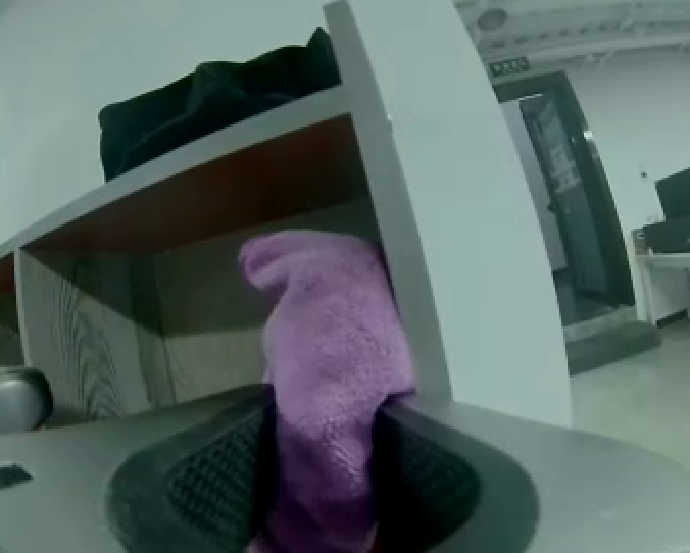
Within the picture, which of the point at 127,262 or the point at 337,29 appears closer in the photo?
the point at 337,29

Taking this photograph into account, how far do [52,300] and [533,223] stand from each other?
36.1 centimetres

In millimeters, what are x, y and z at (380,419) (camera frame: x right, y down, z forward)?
(11, 44, 91)

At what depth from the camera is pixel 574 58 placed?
7.100 feet

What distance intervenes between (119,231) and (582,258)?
3.739 m

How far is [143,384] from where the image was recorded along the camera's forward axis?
0.250 metres

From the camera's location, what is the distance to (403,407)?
90 mm

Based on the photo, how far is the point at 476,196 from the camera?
21.2 cm

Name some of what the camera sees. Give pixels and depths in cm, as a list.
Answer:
- purple cloth (329, 319): 9.7 cm

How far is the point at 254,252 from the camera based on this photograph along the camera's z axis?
0.119m

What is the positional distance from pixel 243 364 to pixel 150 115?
22.0 centimetres

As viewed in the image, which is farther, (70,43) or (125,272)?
(70,43)

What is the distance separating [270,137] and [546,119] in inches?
147.96

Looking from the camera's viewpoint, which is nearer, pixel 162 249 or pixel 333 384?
pixel 333 384

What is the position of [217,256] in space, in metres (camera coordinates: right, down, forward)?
(-0.115, -0.017, 0.263)

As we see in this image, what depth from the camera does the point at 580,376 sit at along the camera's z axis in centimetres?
218.1

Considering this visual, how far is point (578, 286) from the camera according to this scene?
9.614 ft

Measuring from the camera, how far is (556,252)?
9.987ft
